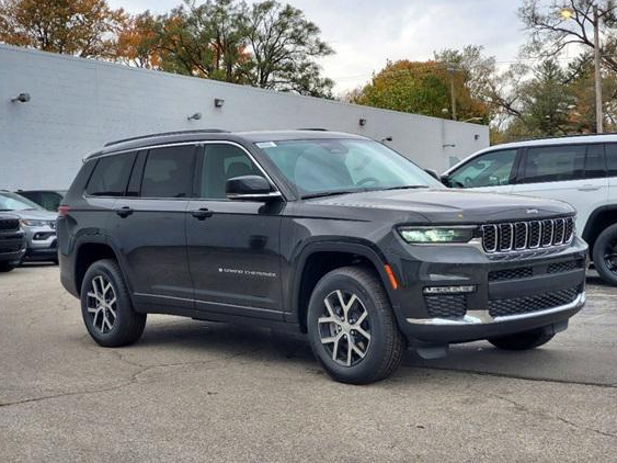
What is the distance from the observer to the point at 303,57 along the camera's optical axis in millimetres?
63870

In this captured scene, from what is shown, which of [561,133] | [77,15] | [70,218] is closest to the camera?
[70,218]

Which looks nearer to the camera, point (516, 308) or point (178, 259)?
point (516, 308)

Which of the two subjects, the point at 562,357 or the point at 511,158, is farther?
the point at 511,158

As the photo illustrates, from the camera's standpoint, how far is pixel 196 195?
7.37 m

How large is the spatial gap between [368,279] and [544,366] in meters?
1.52

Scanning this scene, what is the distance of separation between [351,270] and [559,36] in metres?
45.6

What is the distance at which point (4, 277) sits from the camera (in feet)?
54.0

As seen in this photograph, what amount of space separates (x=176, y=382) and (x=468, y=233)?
2.33 m

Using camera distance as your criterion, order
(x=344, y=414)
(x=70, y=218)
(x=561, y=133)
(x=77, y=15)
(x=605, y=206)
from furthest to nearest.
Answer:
(x=561, y=133) → (x=77, y=15) → (x=605, y=206) → (x=70, y=218) → (x=344, y=414)

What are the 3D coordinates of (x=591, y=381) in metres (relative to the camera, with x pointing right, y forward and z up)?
(1.87, 5.95, -0.99)

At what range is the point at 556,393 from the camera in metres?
5.64

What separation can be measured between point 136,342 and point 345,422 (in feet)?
11.9

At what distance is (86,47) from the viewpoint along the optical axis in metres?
50.4

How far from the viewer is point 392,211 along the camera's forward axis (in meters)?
5.92

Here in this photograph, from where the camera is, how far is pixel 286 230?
6.46 m

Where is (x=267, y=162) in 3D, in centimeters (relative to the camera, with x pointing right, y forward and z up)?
(-31, 685, 52)

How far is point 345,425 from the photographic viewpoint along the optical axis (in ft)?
16.7

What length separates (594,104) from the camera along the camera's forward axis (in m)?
58.7

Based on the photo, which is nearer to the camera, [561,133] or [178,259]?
[178,259]

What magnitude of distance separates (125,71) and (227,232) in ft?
75.8

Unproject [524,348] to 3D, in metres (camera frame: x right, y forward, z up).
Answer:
(1.70, 7.09, -0.92)

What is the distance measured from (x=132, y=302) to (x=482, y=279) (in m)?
3.49
